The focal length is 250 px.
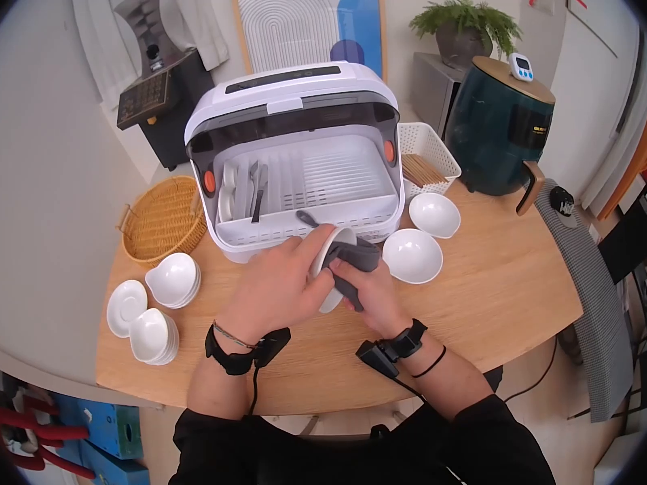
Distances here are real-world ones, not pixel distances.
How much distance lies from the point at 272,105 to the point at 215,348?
313mm

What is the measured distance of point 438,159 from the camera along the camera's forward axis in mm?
551

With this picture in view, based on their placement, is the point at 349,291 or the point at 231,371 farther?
the point at 349,291

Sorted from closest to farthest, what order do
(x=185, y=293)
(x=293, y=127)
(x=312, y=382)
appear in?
(x=312, y=382), (x=185, y=293), (x=293, y=127)

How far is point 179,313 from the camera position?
44.5 cm

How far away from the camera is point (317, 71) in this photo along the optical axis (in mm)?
318

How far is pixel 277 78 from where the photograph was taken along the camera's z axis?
0.317 m

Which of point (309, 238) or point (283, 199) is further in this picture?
point (283, 199)

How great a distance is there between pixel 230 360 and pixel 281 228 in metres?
0.295

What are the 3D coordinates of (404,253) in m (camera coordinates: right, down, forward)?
(0.152, 0.022, 0.449)

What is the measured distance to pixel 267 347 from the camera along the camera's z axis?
0.928ft

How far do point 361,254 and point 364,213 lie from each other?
0.512 ft

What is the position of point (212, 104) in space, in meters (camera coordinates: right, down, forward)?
(-0.171, -0.212, 0.313)

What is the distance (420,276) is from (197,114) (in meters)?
0.477

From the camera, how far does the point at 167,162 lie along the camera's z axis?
828 mm

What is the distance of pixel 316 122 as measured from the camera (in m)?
0.660

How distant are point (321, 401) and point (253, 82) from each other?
1.686 ft

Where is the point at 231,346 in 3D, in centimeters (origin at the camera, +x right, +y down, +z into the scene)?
(-9.4, 10.8, 23.0)

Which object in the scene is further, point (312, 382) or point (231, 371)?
point (312, 382)

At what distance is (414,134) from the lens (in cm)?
57.8

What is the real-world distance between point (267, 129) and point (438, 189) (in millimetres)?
472

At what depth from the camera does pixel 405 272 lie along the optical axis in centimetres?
44.5

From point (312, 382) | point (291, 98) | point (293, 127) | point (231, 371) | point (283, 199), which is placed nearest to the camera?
point (231, 371)
